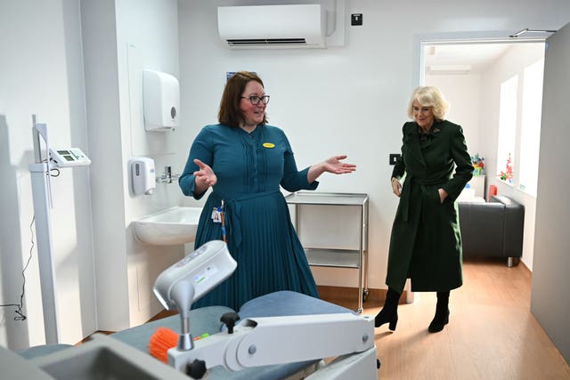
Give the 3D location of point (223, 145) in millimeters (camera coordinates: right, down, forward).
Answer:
(-260, -187, 2062)

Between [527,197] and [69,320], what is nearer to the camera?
[69,320]

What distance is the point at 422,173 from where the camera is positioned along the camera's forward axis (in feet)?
9.84

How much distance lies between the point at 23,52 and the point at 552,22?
3.22 m

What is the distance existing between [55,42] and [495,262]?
14.0ft

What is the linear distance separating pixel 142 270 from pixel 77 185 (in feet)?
2.32

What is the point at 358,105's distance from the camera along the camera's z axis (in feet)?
11.9

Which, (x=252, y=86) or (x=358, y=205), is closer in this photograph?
(x=252, y=86)

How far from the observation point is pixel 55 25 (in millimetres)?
2604

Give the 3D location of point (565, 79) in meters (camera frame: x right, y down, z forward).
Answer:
(1.61, -0.63, 2.82)

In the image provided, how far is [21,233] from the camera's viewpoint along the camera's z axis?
2369 mm

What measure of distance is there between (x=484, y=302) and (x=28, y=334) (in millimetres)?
3054

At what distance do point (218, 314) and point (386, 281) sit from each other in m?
1.72

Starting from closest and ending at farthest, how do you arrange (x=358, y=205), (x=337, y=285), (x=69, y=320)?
(x=69, y=320)
(x=358, y=205)
(x=337, y=285)

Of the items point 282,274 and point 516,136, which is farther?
point 516,136

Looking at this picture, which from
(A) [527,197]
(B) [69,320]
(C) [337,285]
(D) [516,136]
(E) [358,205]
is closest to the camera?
(B) [69,320]

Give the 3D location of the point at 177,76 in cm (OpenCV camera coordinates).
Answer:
(-82, -87, 376)

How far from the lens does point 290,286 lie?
212 centimetres

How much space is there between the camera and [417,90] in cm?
299

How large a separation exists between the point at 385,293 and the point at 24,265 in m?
2.51

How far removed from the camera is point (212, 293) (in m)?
1.99

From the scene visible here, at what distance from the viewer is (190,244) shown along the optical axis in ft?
12.8

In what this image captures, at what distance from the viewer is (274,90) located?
3736mm
